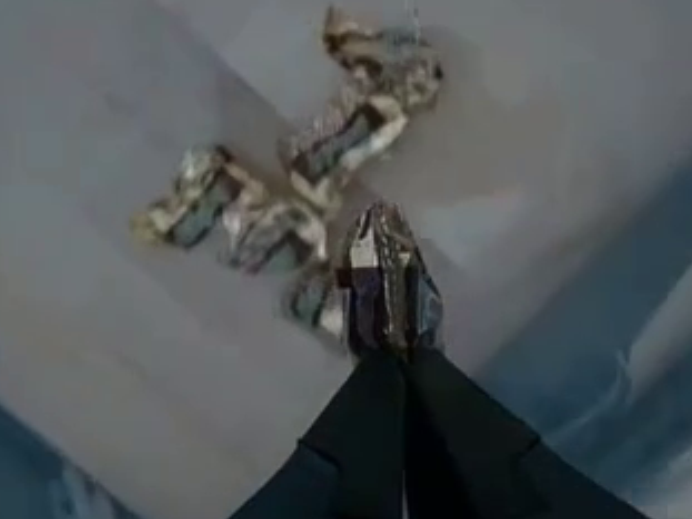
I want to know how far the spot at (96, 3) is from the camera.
around 11.3 inches
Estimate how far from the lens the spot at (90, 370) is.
around 12.9 inches
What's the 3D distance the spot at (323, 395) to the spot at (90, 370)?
around 4.3 inches
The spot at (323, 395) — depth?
around 12.5 inches
